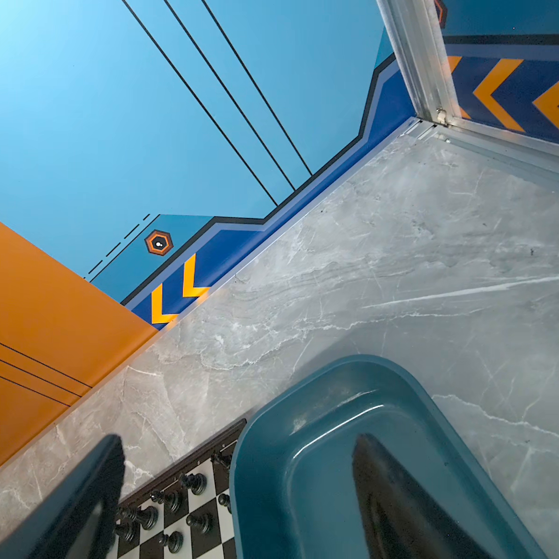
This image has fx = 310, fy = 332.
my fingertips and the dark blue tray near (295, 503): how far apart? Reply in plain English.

The separation between the fingertips and the dark blue tray near (295, 503) measures 23.1 centimetres.

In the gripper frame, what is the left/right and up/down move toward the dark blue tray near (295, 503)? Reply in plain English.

The sideways and vertical offset from the gripper's axis to the dark blue tray near (295, 503) is 5.3 centimetres to the right and 20.4 centimetres down.

